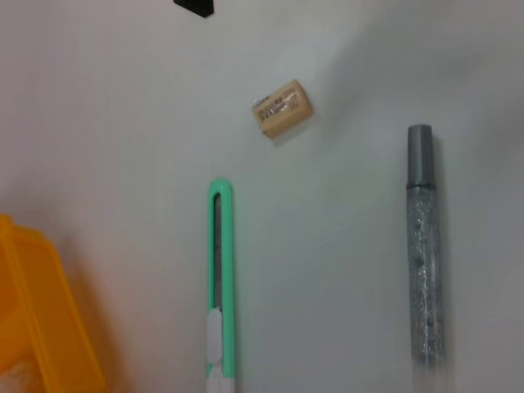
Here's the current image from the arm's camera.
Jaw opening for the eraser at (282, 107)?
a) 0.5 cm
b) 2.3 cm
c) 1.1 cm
b
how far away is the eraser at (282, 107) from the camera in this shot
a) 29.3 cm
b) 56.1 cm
a
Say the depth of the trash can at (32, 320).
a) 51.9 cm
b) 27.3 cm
b
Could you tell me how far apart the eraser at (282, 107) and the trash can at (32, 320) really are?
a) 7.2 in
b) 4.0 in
a
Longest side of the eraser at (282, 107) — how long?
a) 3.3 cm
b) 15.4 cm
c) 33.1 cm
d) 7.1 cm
a
